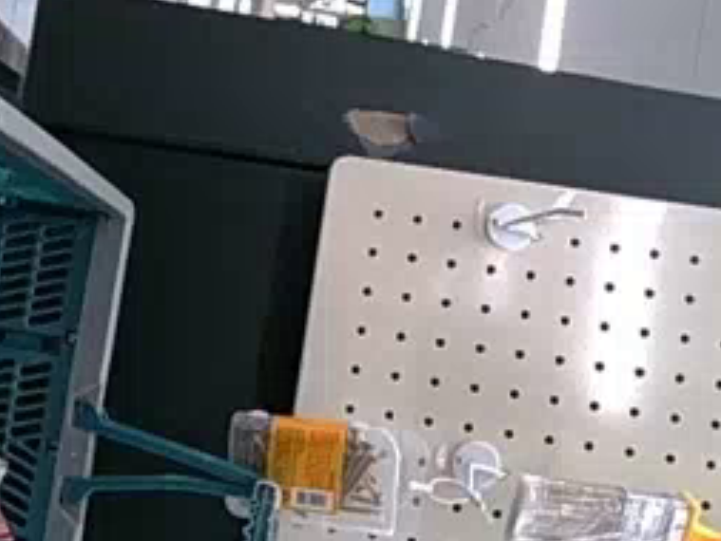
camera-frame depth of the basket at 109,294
13.7 in.
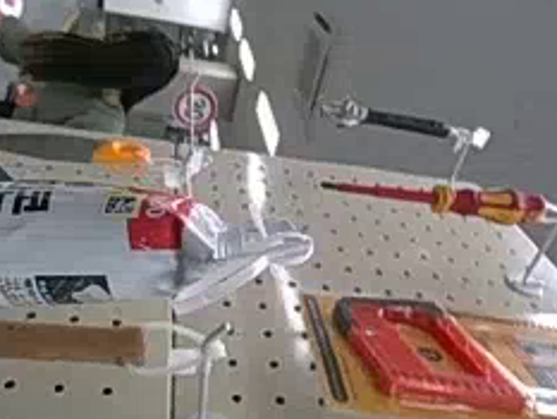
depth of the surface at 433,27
104.0 in.
